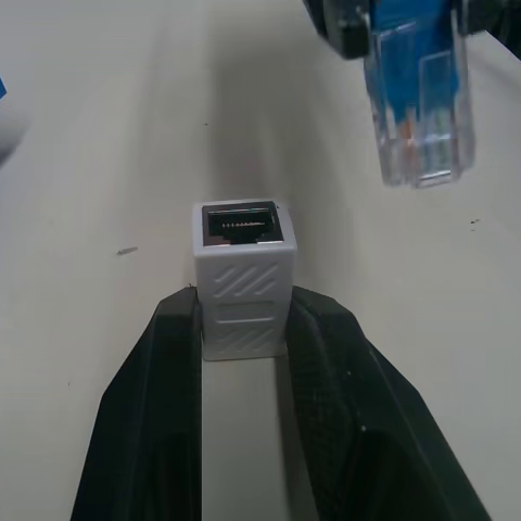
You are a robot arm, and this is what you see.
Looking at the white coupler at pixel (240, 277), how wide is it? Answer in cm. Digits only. 2.0
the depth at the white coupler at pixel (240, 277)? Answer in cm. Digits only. 8.7
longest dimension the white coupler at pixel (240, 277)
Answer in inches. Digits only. 1.4
